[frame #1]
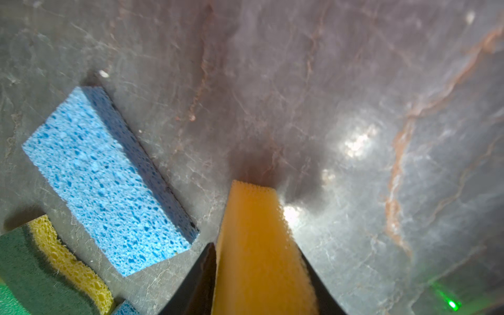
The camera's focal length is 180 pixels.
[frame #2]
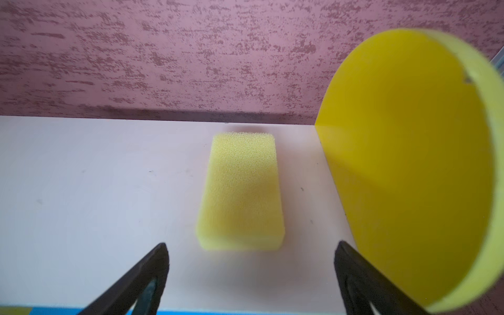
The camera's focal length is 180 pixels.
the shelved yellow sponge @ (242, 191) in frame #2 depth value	6 inches.
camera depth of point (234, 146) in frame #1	4 inches.
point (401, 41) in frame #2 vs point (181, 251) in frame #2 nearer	Point (401, 41) in frame #2.
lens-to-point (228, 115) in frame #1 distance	4 inches.
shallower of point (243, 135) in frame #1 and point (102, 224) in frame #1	Point (243, 135) in frame #1.
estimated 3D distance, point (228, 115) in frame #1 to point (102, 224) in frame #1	5 inches.
